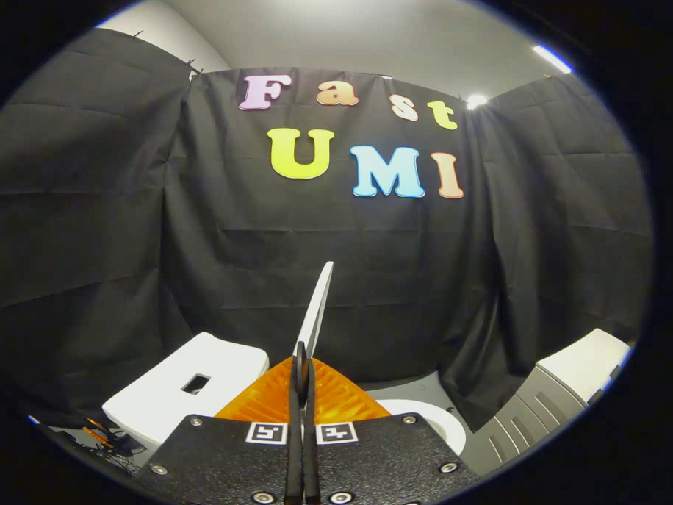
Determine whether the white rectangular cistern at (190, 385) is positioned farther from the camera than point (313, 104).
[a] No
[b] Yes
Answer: a
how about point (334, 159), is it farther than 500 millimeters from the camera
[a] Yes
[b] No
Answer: a
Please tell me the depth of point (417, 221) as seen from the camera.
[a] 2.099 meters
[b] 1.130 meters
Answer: b
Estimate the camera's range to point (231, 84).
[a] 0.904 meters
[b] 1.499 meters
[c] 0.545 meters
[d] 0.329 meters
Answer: a
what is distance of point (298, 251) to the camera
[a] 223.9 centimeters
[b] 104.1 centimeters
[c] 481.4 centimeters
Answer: b
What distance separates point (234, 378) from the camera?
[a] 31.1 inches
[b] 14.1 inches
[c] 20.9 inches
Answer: b
